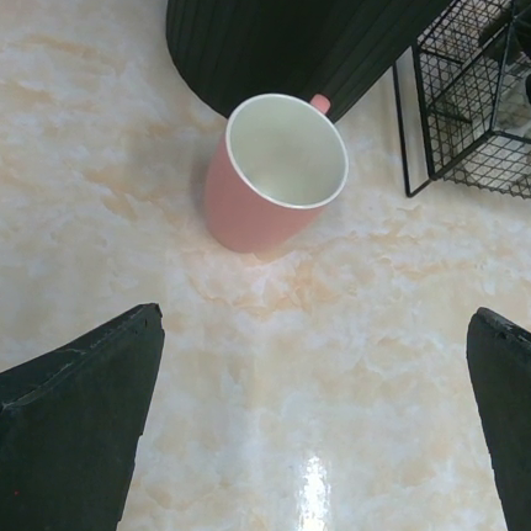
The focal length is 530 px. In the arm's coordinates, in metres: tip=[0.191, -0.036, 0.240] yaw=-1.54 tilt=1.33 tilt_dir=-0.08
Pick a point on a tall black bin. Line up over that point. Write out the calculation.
Tall black bin: at (298, 25)
Where the gripper would land: (171, 422)
Gap right in the picture ≈ 0.033 m
Gap up in the picture ≈ 0.228 m
Picture right, in the arm's axes = (cos(yaw), sin(yaw)) = (cos(-1.54), sin(-1.54)) = (0.031, -1.000)
Picture up, in the arm's axes = (-sin(yaw), cos(yaw)) = (1.000, 0.031)
Move = gap right · picture right + gap up · picture up = 0.033 · (0.031, -1.000) + 0.228 · (1.000, 0.031) = (0.229, -0.026) m
Target = tip + move = (0.191, -0.036) + (0.229, -0.026) = (0.420, -0.062) m
Length of the move = √(0.229² + (-0.026)²) = 0.230 m
Already lined up (within 0.02 m)? 0.230 ≥ 0.02, so no
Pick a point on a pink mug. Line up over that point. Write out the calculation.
Pink mug: at (276, 175)
Where the gripper would land: (171, 422)
Gap right in the picture ≈ 0.057 m
Gap up in the picture ≈ 0.184 m
Picture right, in the arm's axes = (cos(yaw), sin(yaw)) = (cos(-1.54), sin(-1.54)) = (0.031, -1.000)
Picture up, in the arm's axes = (-sin(yaw), cos(yaw)) = (1.000, 0.031)
Move = gap right · picture right + gap up · picture up = 0.057 · (0.031, -1.000) + 0.184 · (1.000, 0.031) = (0.186, -0.051) m
Target = tip + move = (0.191, -0.036) + (0.186, -0.051) = (0.377, -0.087) m
Length of the move = √(0.186² + (-0.051)²) = 0.193 m
Already lined up (within 0.02 m)? 0.193 ≥ 0.02, so no
